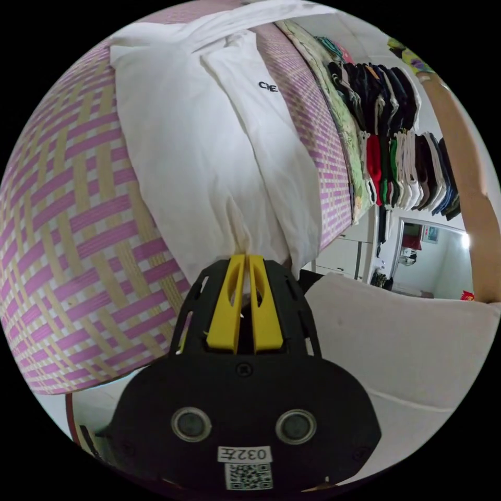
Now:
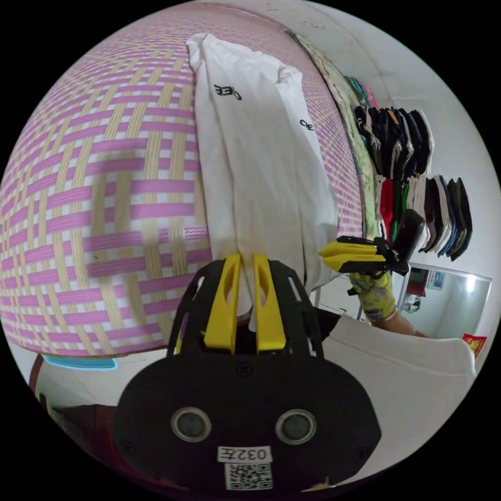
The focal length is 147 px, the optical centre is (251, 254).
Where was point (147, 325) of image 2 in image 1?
[135, 347]
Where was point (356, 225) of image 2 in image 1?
[342, 188]
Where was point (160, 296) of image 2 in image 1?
[136, 321]
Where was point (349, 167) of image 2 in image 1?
[328, 125]
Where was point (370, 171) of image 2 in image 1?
[352, 127]
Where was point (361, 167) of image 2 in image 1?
[341, 124]
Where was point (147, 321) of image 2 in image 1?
[134, 344]
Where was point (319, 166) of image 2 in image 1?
[289, 131]
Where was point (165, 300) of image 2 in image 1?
[141, 323]
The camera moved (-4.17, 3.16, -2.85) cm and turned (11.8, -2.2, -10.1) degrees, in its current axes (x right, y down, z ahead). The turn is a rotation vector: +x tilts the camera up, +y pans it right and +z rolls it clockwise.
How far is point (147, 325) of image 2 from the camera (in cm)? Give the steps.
Same point in image 1: (135, 347)
Lens distortion: too large to triangulate
Estimated depth ≈ 14.3 cm
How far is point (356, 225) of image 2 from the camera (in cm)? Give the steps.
Same point in image 1: (342, 188)
Lens distortion: too large to triangulate
Estimated depth ≈ 50.2 cm
